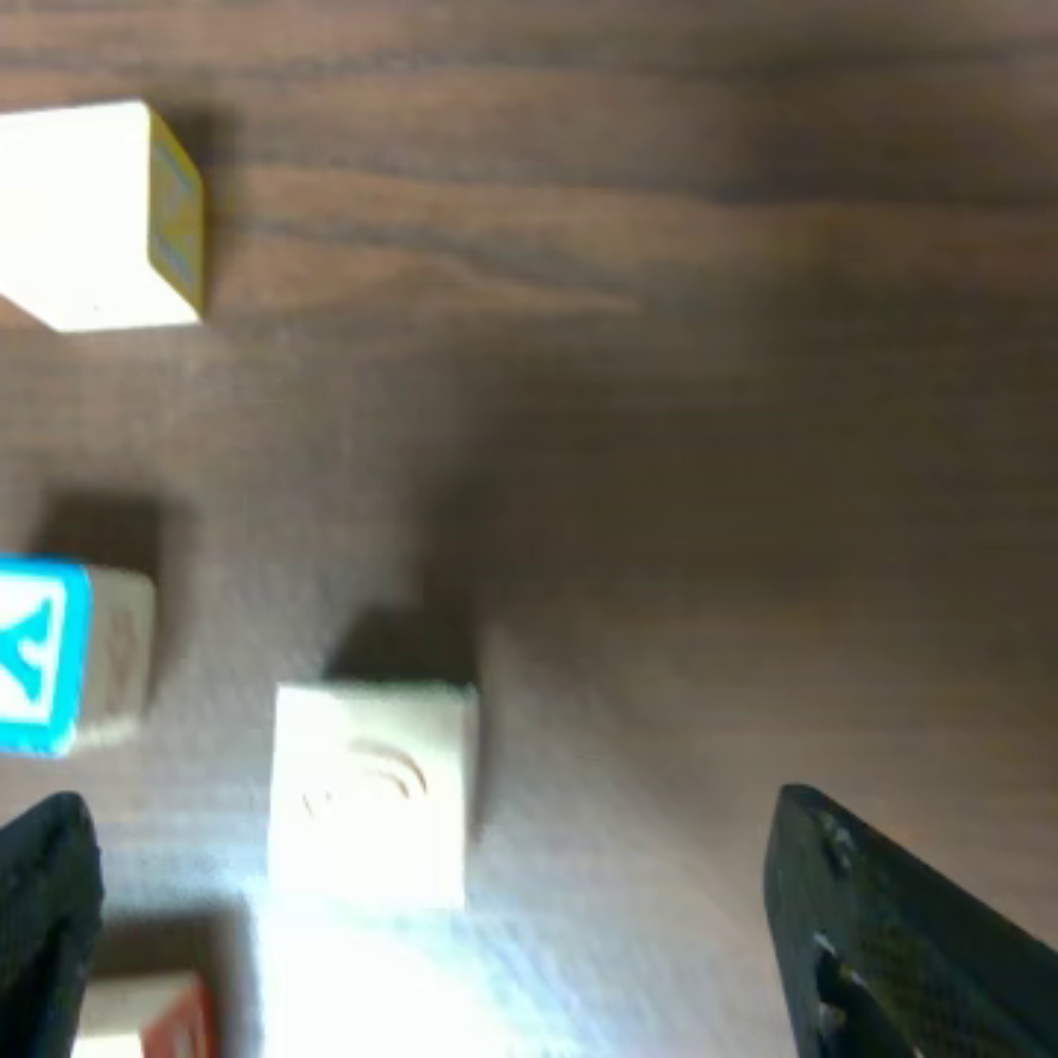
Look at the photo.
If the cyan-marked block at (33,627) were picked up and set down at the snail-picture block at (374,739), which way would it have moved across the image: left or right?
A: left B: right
B: right
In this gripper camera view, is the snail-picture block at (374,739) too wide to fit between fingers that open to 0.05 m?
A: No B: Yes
A: No
